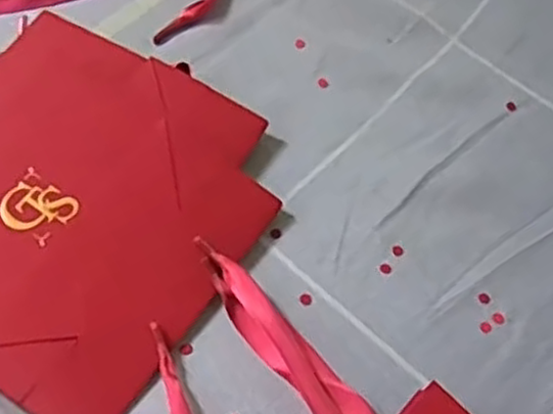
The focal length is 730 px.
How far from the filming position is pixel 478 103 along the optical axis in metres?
0.39

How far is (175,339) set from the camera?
0.32m

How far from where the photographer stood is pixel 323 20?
1.369 feet

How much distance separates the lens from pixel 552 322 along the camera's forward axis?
32.7 centimetres

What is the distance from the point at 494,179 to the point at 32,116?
23.0 centimetres

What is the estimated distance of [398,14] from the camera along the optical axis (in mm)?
423

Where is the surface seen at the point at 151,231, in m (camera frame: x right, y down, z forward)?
(-0.056, 0.011, 0.329)

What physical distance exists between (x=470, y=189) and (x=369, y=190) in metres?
0.05

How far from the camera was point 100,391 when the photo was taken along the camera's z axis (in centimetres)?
30.4

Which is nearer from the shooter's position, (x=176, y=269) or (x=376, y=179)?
(x=176, y=269)

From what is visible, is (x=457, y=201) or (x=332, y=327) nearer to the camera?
(x=332, y=327)

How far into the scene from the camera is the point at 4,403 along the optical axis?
296mm

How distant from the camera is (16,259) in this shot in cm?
32.1

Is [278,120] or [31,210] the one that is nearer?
[31,210]

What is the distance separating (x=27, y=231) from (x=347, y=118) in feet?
0.56

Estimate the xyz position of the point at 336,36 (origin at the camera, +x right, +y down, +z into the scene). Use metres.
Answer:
(0.034, -0.096, 0.412)

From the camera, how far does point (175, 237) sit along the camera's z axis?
1.076ft

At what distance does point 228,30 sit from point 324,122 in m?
0.08

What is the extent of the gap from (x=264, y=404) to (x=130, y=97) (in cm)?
16.0

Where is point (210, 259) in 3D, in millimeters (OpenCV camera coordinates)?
(-29, 23, 326)
